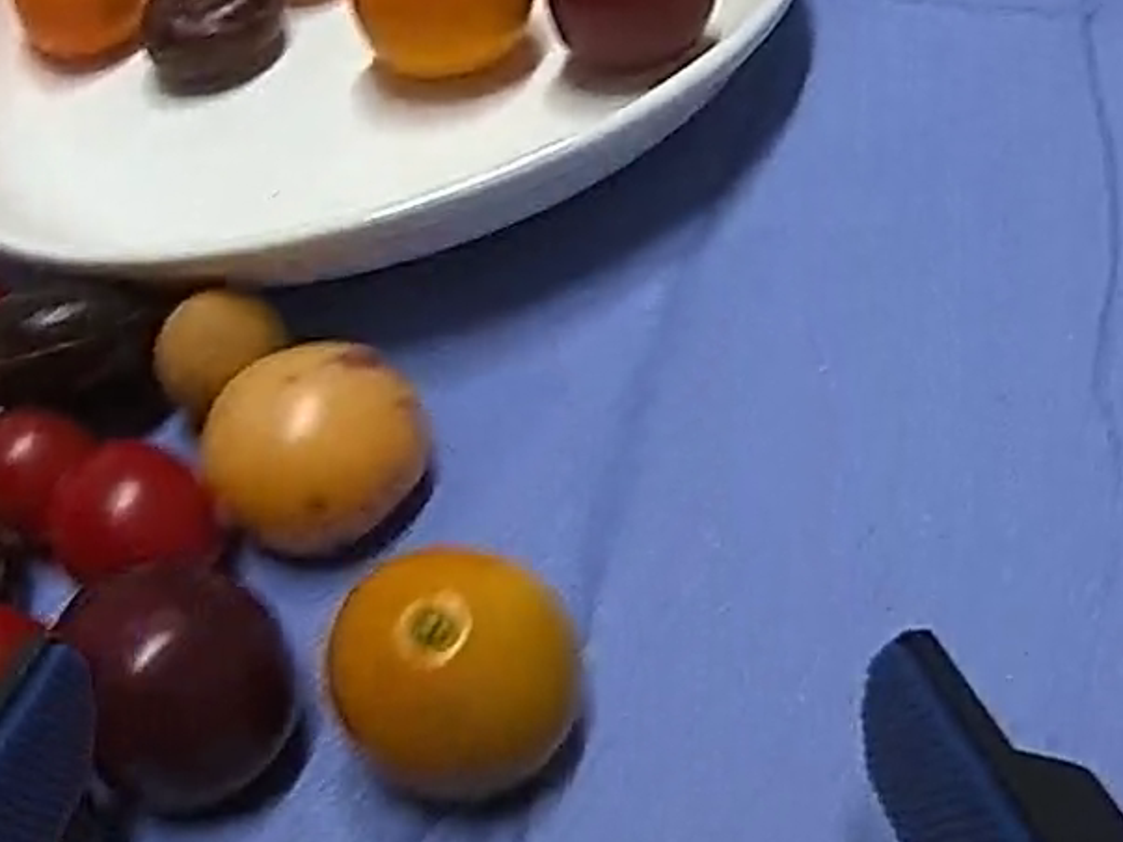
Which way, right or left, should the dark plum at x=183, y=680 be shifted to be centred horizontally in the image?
right
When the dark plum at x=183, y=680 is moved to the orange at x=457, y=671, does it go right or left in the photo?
right
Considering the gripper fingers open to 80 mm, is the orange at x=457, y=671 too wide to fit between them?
no
